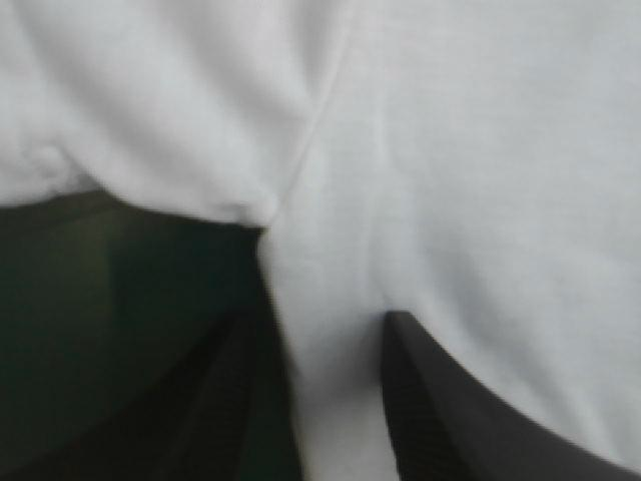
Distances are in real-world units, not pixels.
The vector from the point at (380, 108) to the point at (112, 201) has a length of six centimetres.
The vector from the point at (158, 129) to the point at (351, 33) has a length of five centimetres.
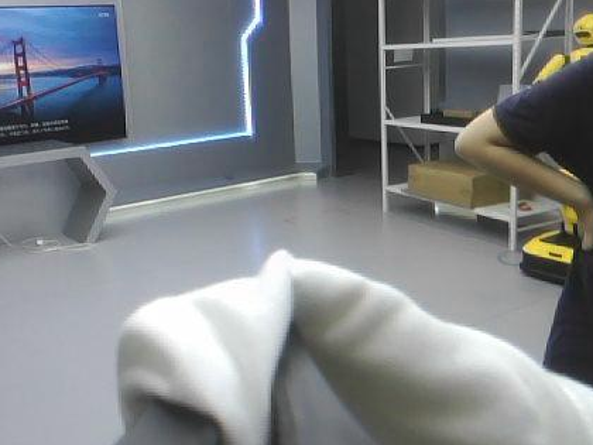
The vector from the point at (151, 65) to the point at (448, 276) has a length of two hundred thirty-four centimetres.
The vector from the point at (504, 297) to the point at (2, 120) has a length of two hundred eighty-five centimetres.
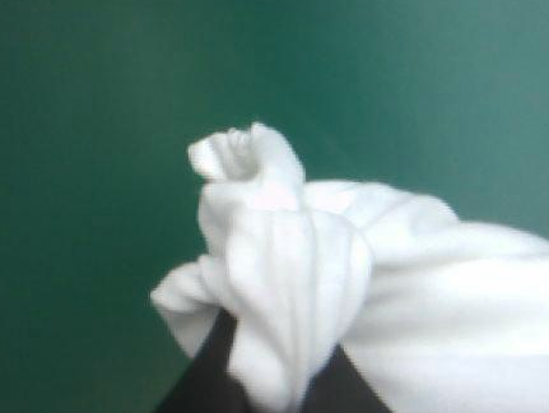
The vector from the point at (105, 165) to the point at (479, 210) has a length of fifteen centimetres.
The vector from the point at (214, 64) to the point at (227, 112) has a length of two centimetres.
